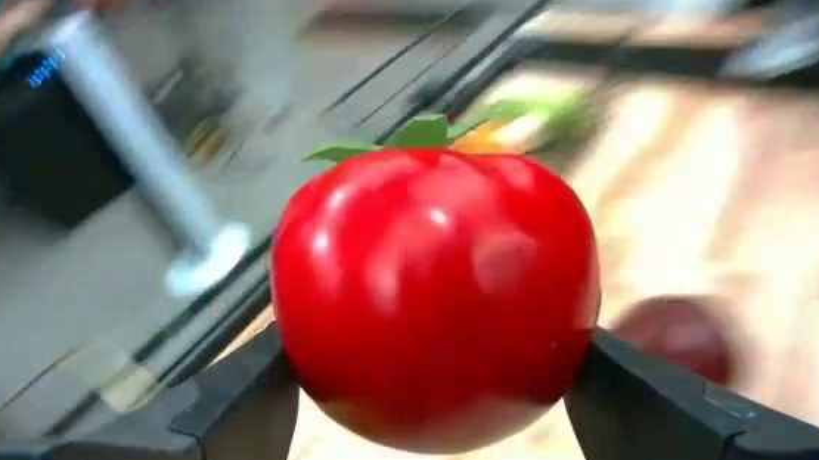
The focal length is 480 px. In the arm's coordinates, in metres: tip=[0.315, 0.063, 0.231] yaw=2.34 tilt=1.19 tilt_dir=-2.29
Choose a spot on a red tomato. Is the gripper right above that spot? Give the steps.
Red tomato: pixel (437, 294)
Where the gripper would land: (431, 339)
Error right in the picture ≈ 0.005 m
Error up in the picture ≈ -0.020 m (as if seen from straight overhead; perspective puts the point's pixel above the landing spot)
Picture right, in the arm's axes = (cos(yaw), sin(yaw)) = (cos(2.34), sin(2.34)) = (-0.696, 0.718)
Picture up, in the arm's axes = (-sin(yaw), cos(yaw)) = (-0.718, -0.696)
Move = error right × picture right + error up × picture up = 0.005 × (-0.696, 0.718) + (-0.020) × (-0.718, -0.696) = (0.011, 0.018) m
Target = tip + move = (0.315, 0.063) + (0.011, 0.018) = (0.326, 0.081) m
Length of the move = √(0.011² + 0.018²) = 0.021 m
Lined up (within 0.02 m)? 0.021 ≥ 0.02, so no
